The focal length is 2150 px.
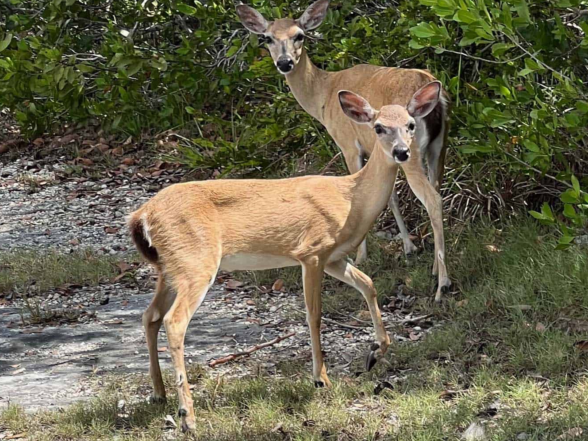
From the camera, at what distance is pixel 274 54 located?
645 inches

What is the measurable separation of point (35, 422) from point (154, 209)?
4.04 ft

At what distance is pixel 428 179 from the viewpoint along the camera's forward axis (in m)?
14.3

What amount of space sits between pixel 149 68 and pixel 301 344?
23.3 ft

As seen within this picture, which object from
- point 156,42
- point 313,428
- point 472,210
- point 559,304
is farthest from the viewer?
point 156,42

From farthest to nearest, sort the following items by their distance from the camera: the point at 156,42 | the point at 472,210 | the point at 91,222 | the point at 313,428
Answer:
the point at 156,42 → the point at 91,222 → the point at 472,210 → the point at 313,428

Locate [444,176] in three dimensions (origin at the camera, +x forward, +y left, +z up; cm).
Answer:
(1541, -108, 32)

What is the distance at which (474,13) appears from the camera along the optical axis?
10717 mm

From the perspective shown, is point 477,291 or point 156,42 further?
point 156,42

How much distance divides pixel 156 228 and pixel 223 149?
615 centimetres

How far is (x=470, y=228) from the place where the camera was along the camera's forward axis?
14.5 meters

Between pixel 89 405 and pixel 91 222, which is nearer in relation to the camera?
pixel 89 405

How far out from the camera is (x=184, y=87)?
1926 cm

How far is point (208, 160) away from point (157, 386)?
6472 millimetres

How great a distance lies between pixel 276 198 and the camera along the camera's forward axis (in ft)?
37.1

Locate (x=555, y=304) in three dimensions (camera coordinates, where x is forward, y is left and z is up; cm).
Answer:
(1209, -147, -47)

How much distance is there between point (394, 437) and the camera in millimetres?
9645

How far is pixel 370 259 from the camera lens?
1491 cm

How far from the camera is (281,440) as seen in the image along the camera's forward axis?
977 centimetres

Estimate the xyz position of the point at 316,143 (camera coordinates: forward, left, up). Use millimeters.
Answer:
(17920, -189, 639)

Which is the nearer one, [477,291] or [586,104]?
[586,104]

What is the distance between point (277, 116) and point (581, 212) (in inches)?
213

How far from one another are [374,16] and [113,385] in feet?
20.4
